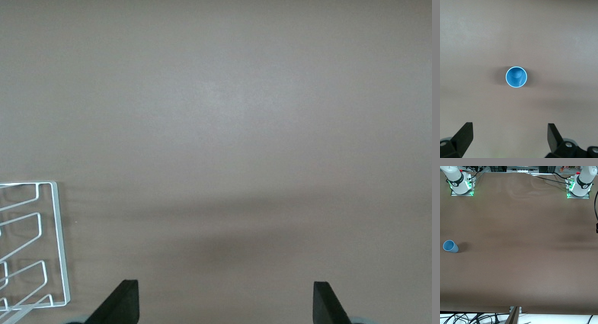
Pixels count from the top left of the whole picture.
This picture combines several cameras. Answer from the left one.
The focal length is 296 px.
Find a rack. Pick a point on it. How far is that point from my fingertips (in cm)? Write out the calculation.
Where the fingertips would meet: at (227, 286), depth ~ 16.4 cm
Rack: at (35, 247), depth ~ 52.9 cm
Forward = object depth - fingertip depth = 52.9 - 16.4 = 36.5 cm
Right of the fingertips ~ -37.1 cm
Down from the fingertips ~ 7.0 cm
Distance = sqrt(forward**2 + right**2 + down**2) = sqrt(36.5**2 + (-37.1)**2 + 7.0**2) = 52.5 cm
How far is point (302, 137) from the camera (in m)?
0.53
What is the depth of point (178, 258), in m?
0.54
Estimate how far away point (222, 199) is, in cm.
53.5
